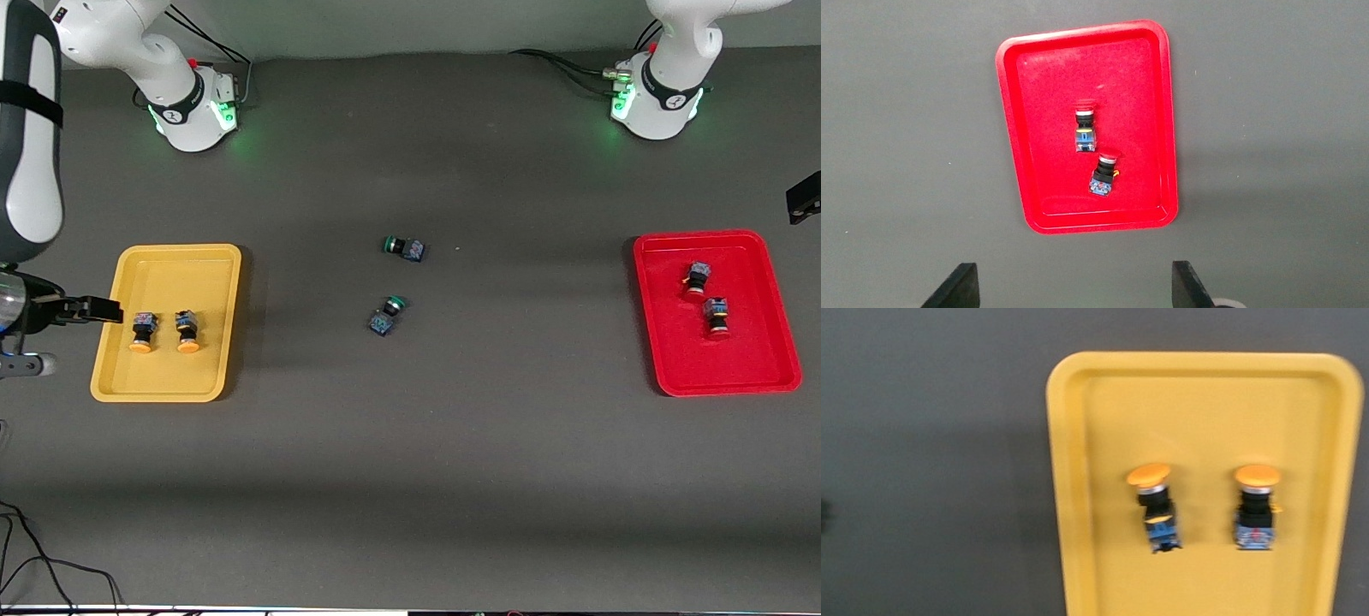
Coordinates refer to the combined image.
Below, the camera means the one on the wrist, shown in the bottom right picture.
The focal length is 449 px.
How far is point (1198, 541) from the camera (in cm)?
45.8
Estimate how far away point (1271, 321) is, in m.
0.385
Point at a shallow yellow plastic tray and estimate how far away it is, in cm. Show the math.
Location: (1088, 537)
Edge pixels: (1056, 512), (1346, 515)
Size in pixels = sqrt((1346 - 1056)**2 + (515 - 512)**2) = 290 px
True size ~ 26.9 cm
Depth = focal length * true size / size in pixels = 449 * 26.9 / 290 = 41.6 cm
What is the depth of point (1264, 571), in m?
0.465
